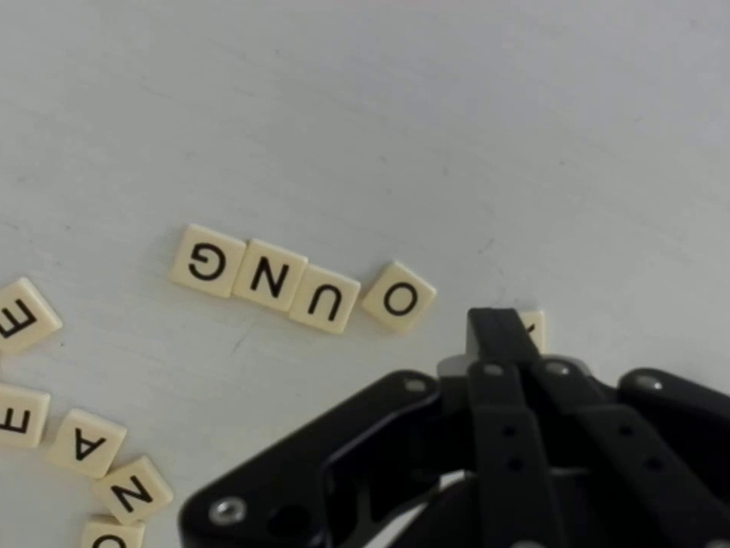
Does the surface at 559,313 or the surface at 168,42 sit farther from the camera?
The surface at 559,313

Quick one: the surface at 122,26 nearer the lens than the surface at 121,380? Reply YES or NO.
YES

What depth does the camera see the surface at 297,371 at, in centimeters?
Roughly 18.9 centimeters

From where this photo was taken, how far away is the surface at 164,484, in centimeters?
Roughly 19.3 centimeters

Estimate depth: the surface at 236,138. (in centimeters)
Roughly 17.0 centimeters

